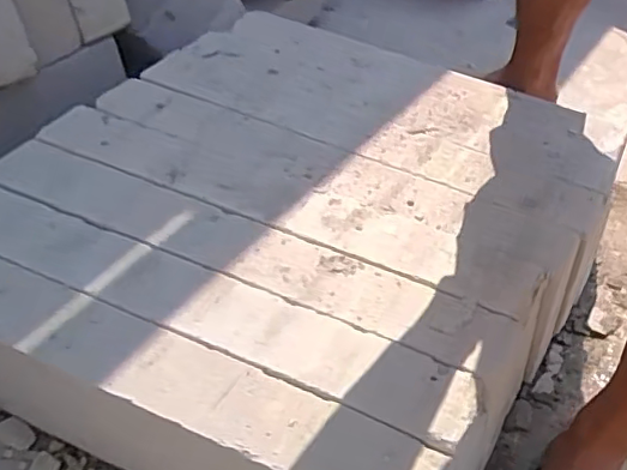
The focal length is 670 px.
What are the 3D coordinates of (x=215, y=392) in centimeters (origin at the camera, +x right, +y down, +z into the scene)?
(-7.7, 13.2, 57.4)

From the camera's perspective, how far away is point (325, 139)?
828mm

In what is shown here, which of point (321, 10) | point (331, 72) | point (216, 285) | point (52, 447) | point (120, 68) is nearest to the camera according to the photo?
point (216, 285)

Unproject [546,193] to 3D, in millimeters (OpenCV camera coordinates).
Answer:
(259, -47, 724)

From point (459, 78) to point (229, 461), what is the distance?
577 millimetres

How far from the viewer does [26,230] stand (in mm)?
739

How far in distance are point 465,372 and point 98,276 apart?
356 millimetres

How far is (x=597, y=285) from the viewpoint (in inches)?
34.17

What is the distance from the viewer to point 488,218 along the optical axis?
702 mm

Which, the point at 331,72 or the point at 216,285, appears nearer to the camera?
the point at 216,285

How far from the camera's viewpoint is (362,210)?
727mm

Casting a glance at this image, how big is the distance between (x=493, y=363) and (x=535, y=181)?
0.252 metres

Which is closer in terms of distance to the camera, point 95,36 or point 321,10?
point 95,36

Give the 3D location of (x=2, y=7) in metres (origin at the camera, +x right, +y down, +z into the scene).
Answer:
(-0.332, -0.247, 0.880)

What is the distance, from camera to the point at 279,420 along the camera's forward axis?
1.801ft

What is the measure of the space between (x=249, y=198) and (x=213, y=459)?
284mm

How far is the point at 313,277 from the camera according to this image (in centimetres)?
66.0

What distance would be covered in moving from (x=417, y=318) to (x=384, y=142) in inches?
10.67

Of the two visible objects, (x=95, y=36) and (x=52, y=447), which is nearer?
(x=52, y=447)

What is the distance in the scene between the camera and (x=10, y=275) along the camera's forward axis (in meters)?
0.693

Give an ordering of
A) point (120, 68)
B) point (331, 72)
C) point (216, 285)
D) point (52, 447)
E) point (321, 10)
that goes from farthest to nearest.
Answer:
point (321, 10)
point (120, 68)
point (331, 72)
point (52, 447)
point (216, 285)

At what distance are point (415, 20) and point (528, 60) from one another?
0.471 m

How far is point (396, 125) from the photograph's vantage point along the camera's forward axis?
82.8 cm
